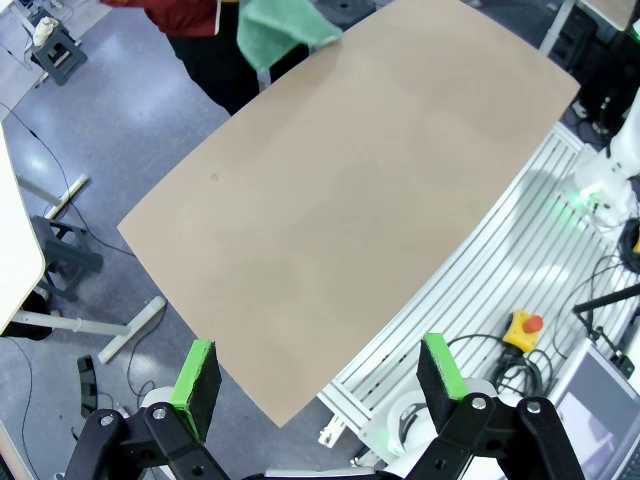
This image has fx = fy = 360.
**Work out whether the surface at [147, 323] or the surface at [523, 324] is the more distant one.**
The surface at [147, 323].

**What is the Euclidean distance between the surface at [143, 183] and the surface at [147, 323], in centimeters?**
Around 77.7 cm.

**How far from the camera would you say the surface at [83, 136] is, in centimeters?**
Around 203.0 cm.

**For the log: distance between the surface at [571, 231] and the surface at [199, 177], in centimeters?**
Around 97.8 cm.

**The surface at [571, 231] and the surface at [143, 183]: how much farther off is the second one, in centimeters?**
Around 102.9 cm.

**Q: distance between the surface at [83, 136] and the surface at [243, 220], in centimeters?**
Around 203.8 cm.

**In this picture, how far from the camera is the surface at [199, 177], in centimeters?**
Around 80.5 cm.

